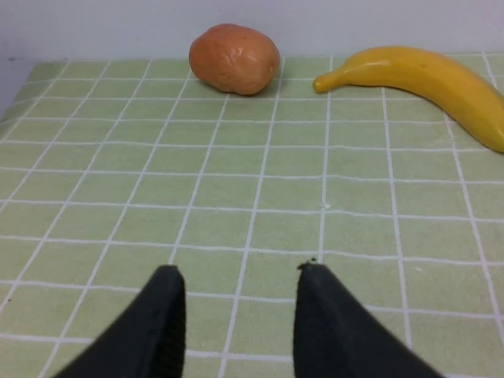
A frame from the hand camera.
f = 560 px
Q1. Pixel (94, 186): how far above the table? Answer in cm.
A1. 0.0

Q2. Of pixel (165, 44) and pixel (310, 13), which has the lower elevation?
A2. pixel (165, 44)

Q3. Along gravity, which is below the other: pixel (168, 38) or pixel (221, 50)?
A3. pixel (168, 38)

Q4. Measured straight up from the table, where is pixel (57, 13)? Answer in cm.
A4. 5.2

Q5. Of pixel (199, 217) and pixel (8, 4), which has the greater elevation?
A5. pixel (8, 4)

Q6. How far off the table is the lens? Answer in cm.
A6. 25.4

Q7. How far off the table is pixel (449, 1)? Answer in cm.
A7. 5.3

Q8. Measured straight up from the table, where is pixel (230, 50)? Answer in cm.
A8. 4.6

